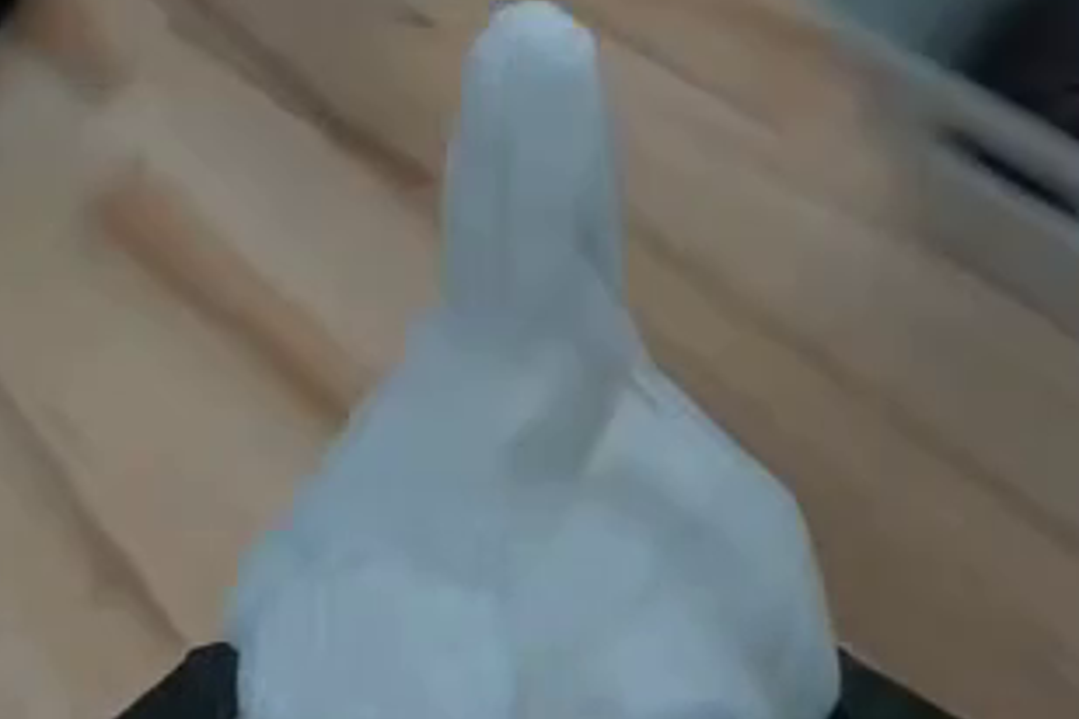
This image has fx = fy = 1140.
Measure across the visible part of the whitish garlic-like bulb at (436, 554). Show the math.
True size ≈ 4.5 cm
Opposite edges: (232, 644), (722, 429)
Size in the image = √((722 - 232)² + (644 - 429)²) = 535 px
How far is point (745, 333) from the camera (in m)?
0.27
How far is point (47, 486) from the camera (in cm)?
37.8
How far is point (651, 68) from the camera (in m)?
0.31
